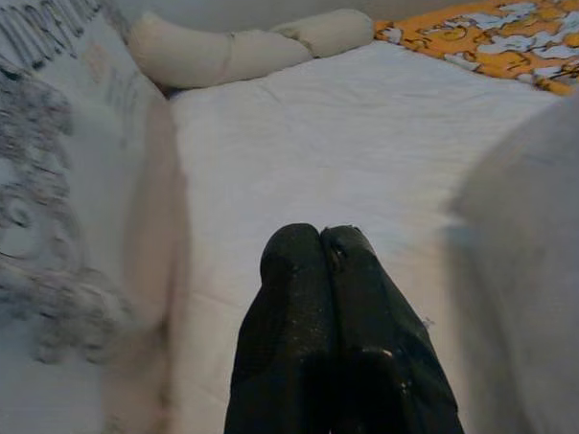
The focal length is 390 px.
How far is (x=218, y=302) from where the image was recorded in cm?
43.4

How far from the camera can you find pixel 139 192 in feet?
1.727

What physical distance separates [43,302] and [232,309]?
0.736ft

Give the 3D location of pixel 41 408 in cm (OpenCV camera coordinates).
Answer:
(-12.3, 9.5, 19.5)

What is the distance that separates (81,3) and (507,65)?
0.866 m

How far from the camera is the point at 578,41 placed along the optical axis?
0.908 metres

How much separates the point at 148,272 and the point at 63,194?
0.138m

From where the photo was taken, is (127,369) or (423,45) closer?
(127,369)

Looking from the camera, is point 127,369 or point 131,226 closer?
point 127,369

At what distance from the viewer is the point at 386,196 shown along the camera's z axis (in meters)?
0.546

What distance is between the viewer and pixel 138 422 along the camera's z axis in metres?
0.291

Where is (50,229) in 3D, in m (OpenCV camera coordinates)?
(-0.168, 0.009, 0.276)

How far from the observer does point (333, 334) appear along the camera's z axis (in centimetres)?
6.4

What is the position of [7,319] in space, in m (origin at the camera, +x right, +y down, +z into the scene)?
(-0.135, 0.049, 0.188)

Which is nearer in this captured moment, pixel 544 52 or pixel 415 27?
pixel 544 52

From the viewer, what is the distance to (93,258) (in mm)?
327

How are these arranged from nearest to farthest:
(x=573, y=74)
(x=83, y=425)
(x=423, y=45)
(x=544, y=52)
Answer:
(x=83, y=425)
(x=573, y=74)
(x=544, y=52)
(x=423, y=45)

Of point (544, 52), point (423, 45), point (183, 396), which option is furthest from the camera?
point (423, 45)

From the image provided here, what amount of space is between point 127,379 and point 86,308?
0.245 ft

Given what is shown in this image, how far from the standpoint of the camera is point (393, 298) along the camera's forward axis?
0.070 m

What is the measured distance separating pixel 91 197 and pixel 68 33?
0.306m

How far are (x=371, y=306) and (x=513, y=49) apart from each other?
110.2 cm

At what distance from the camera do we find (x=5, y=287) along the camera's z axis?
0.617ft
